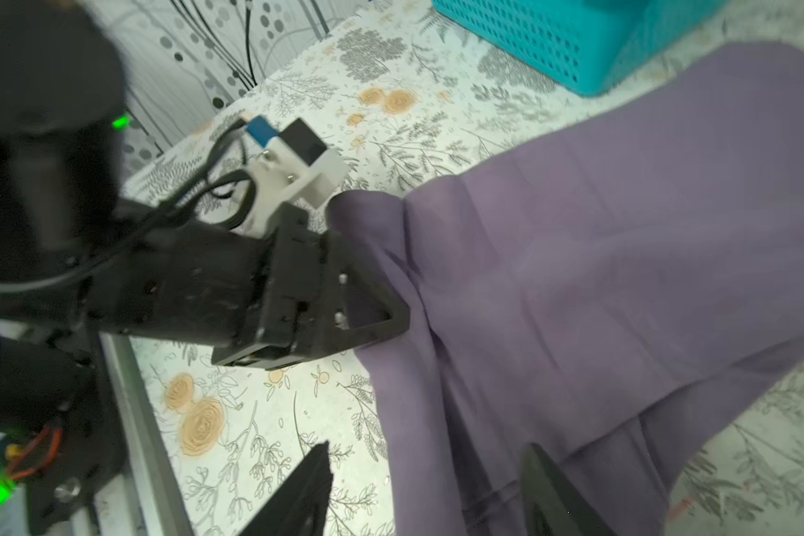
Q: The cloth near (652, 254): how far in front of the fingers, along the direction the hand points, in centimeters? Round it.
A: 13 cm or so.
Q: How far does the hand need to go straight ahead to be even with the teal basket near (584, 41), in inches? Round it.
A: 10 in ahead.
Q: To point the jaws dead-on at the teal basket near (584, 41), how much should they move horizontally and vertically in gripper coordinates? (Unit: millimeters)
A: Go 129 mm to the right and 137 mm up.
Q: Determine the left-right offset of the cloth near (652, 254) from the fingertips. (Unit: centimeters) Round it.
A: 15 cm to the right, roughly.
